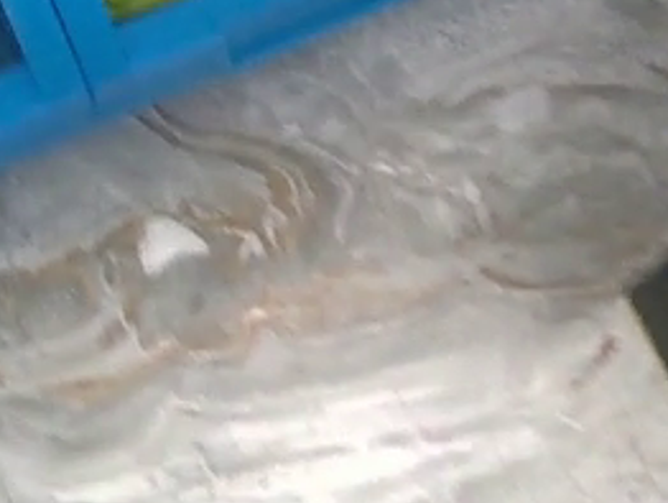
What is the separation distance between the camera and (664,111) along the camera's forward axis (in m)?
0.362

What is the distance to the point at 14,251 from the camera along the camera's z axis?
0.324 m

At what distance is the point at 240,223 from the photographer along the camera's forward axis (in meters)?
0.335

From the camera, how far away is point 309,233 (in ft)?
1.104

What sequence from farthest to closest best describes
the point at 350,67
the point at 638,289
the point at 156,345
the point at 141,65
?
the point at 350,67 → the point at 156,345 → the point at 141,65 → the point at 638,289

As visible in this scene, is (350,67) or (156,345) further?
(350,67)

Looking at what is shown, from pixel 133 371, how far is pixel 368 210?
9.3 centimetres

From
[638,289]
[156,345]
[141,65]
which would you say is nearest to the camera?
[638,289]

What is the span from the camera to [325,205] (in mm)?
339

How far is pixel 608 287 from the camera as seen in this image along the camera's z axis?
0.344m

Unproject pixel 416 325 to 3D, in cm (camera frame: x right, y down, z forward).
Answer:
(2.8, 2.4, 33.4)

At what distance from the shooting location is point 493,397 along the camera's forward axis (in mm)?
331

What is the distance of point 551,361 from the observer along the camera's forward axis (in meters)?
0.336

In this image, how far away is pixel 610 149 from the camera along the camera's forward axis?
0.356m

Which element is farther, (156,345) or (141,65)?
(156,345)

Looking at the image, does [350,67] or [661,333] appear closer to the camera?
[661,333]

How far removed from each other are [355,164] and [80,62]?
4.16 inches

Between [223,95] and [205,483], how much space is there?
0.421 feet

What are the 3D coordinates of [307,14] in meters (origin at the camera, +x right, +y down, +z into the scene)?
(-0.008, -0.074, 0.307)

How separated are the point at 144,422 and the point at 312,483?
0.056 metres

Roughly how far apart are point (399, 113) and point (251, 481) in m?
0.133

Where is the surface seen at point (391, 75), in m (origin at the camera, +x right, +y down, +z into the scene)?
(0.021, -0.063, 0.353)

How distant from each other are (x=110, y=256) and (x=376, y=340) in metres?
0.090
